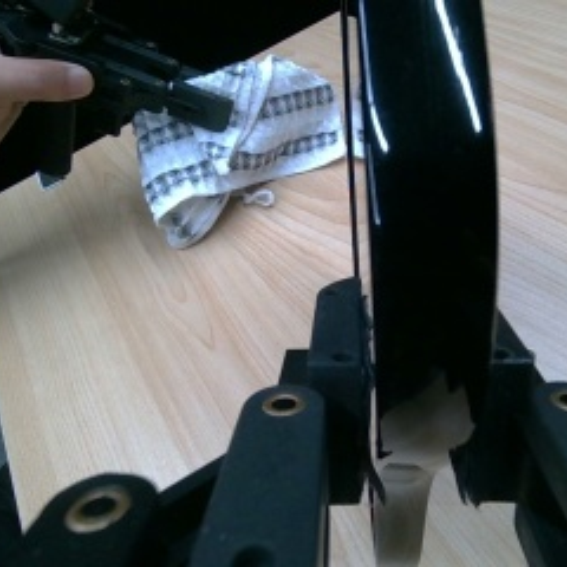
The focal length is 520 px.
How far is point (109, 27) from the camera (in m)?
0.336
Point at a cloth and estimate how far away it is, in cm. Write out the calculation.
Pixel: (282, 140)
Endpoints: (145, 189), (326, 83)
Span in the image = √((326 − 145)² + (189 − 83)²) = 210 px
Physical span ≈ 15.0 cm
Distance from the camera = focal length × physical span / span in the image = 520 × 15.0 / 210 = 37.1 cm
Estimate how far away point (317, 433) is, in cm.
6.5
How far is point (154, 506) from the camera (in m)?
0.057
